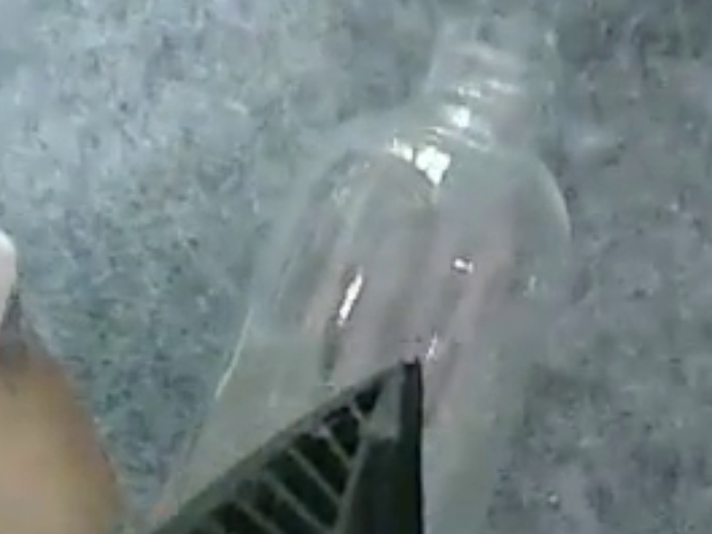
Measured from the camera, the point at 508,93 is 21 centimetres away.
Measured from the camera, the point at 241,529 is 11 centimetres away.
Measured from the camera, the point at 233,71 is 22 centimetres away.
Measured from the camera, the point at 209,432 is 20 centimetres away.
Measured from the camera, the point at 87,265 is 22 centimetres away.
